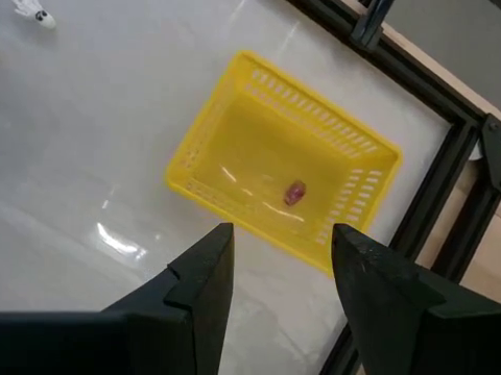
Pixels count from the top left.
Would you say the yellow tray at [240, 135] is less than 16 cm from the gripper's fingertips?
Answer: no
